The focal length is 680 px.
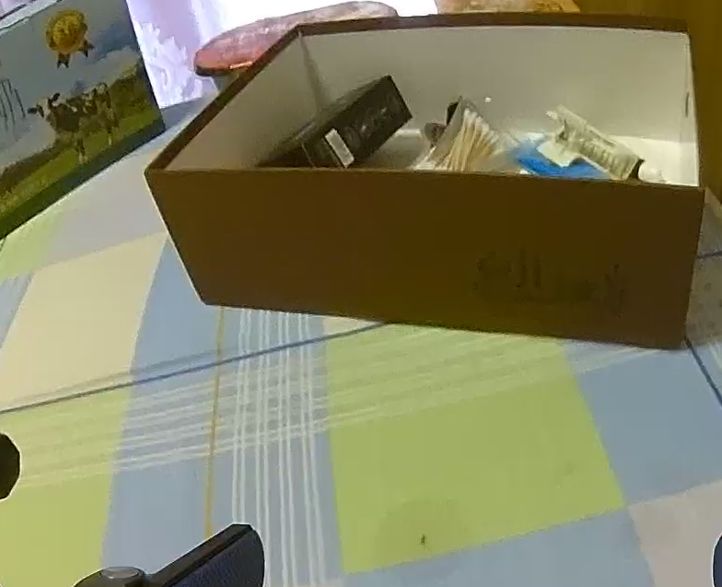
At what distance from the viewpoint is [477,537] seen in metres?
0.326

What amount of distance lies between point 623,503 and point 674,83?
0.357m

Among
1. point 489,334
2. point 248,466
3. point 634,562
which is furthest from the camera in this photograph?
point 489,334

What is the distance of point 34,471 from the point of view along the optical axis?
43.1cm

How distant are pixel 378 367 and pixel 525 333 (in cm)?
9.4

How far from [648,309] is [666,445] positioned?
0.080 meters

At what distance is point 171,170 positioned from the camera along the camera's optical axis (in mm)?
463

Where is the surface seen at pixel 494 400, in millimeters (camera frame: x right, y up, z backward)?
(77, -62, -390)

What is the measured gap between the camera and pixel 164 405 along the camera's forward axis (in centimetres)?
44.9

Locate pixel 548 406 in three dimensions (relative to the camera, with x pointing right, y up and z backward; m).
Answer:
(0.106, -0.064, -0.378)

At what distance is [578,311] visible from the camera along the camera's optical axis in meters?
0.390

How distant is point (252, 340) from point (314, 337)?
45 mm

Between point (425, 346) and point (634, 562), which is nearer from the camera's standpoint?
point (634, 562)

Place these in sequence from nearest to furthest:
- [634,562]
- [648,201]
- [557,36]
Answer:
[634,562]
[648,201]
[557,36]

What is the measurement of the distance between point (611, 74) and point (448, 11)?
0.627 feet

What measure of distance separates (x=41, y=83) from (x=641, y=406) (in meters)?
0.630

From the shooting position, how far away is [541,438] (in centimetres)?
36.3

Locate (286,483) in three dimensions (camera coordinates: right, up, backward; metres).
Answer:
(-0.044, -0.105, -0.379)

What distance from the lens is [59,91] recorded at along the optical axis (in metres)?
0.655

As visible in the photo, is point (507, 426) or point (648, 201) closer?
point (648, 201)

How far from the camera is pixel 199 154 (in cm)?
49.2

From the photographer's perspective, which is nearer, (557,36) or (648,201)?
(648,201)

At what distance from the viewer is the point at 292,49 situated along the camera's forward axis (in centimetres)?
59.4
